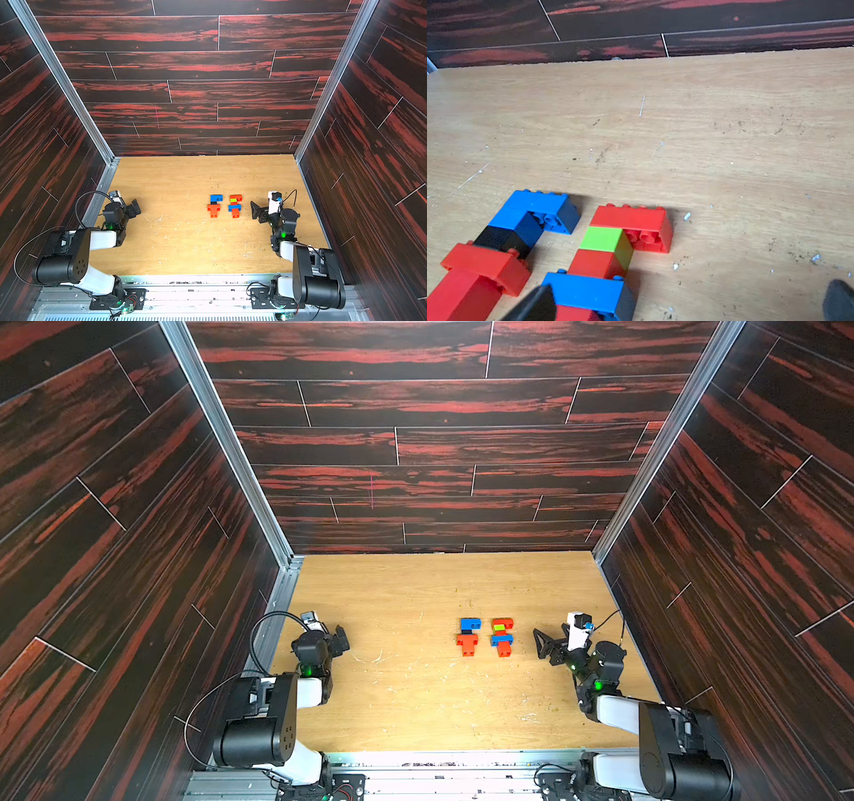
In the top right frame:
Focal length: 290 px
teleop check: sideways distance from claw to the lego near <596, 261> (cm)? Left 6.5 cm.
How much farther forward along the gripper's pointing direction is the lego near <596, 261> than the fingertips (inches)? 3.5 in.
